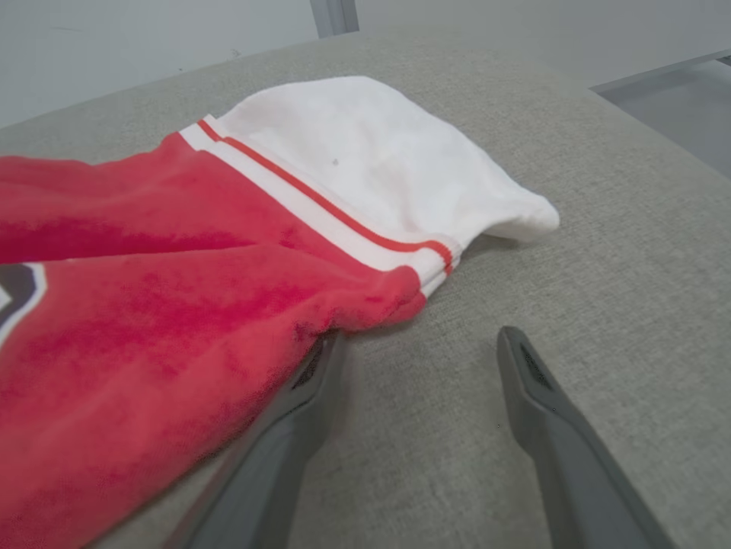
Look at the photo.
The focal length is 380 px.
**Question:** Please tell me the depth of the spot at pixel (407,326) as seen from the camera.
[1] 5.5 cm [2] 8.2 cm [3] 12.3 cm
**Answer:** 3

**Question:** Checking: how far is the spot at pixel (257,309) from my camera right now?
[1] 6.0 cm [2] 11.5 cm
**Answer:** 2

**Question:** What distance separates the spot at pixel (722,215) from the camera?
[1] 14.5 cm [2] 23.3 cm [3] 9.1 cm
**Answer:** 1

